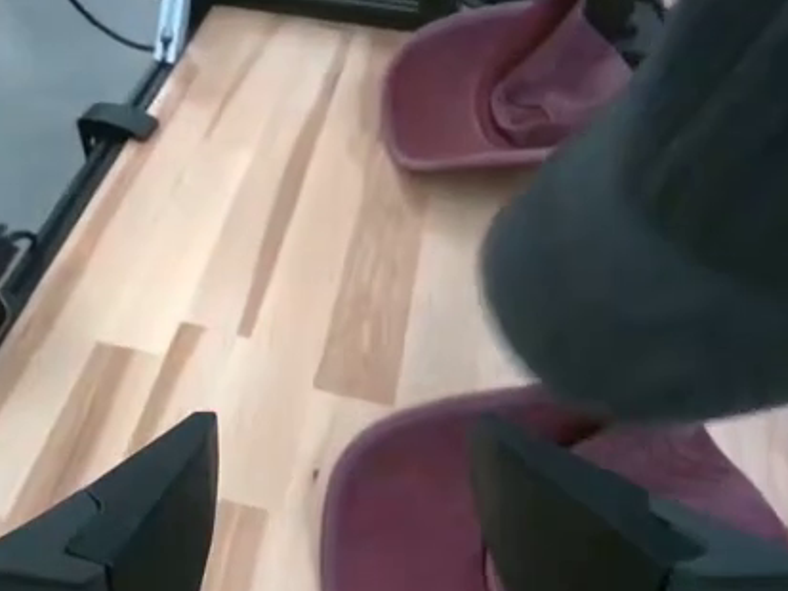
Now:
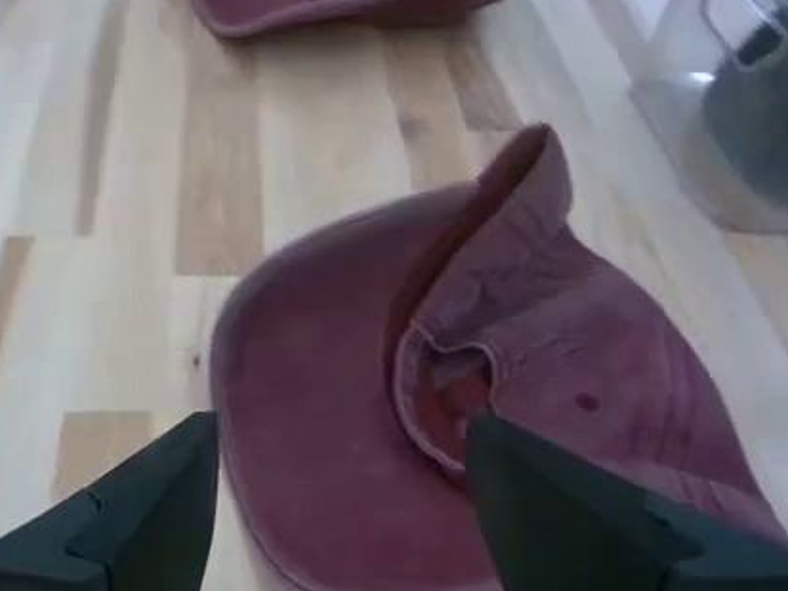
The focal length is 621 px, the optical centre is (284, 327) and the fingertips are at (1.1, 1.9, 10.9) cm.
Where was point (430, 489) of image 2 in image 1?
out of view
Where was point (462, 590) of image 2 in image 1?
out of view
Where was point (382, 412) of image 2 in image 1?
[471, 571]
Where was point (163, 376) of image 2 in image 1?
[284, 480]
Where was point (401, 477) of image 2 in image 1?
out of view
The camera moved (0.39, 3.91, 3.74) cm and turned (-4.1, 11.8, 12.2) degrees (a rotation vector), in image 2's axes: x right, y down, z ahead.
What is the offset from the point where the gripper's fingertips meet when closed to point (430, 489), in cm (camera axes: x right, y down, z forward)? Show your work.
In image 1: out of view, so can't triangulate
Estimated depth ~ 23.8 cm
Right of the camera = (x - centre x) * depth / focal length = (430 - 284) * 23.8 / 621 = 5.6 cm
Down from the camera = (y - centre y) * depth / focal length = (489 - 327) * 23.8 / 621 = 6.2 cm
Offset = (right, down, depth) - fingertips = (5.6, 6.2, 23.8) - (1.1, 1.9, 10.9) = (4.5, 4.3, 12.9) cm
Between the fingers? no
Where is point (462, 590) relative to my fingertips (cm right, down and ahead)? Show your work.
In image 1: out of view, so can't triangulate
Estimated depth ~ 20.2 cm
Right of the camera = (x - centre x) * depth / focal length = (462 - 284) * 20.2 / 621 = 5.8 cm
Down from the camera = (y - centre y) * depth / focal length = (590 - 327) * 20.2 / 621 = 8.6 cm
Offset = (right, down, depth) - fingertips = (5.8, 8.6, 20.2) - (1.1, 1.9, 10.9) = (4.7, 6.7, 9.3) cm
Between the fingers? no
